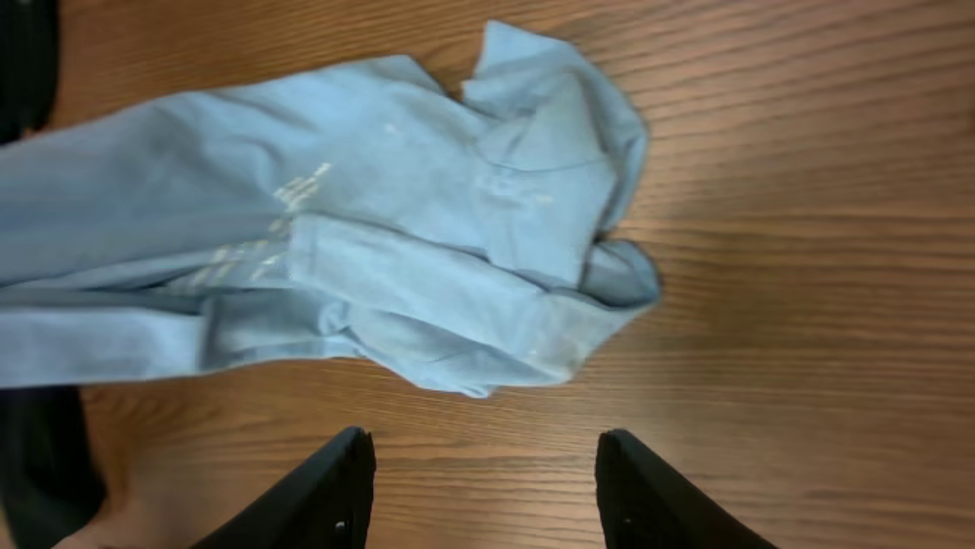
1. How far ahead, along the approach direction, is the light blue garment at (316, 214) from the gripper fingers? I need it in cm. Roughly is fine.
25
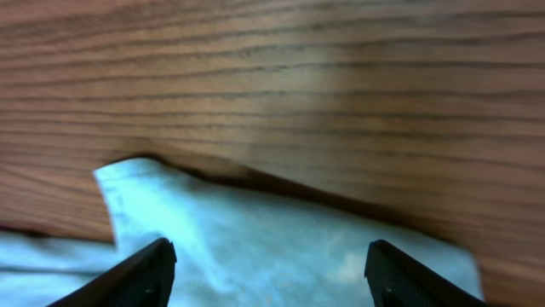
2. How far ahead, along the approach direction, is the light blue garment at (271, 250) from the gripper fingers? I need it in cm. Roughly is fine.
4
